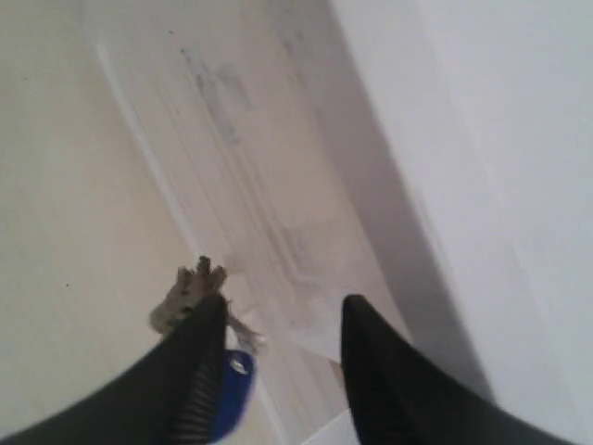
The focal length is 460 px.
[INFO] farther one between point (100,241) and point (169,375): point (100,241)
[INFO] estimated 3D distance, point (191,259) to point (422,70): 23.6 cm
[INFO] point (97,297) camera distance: 26.5 cm
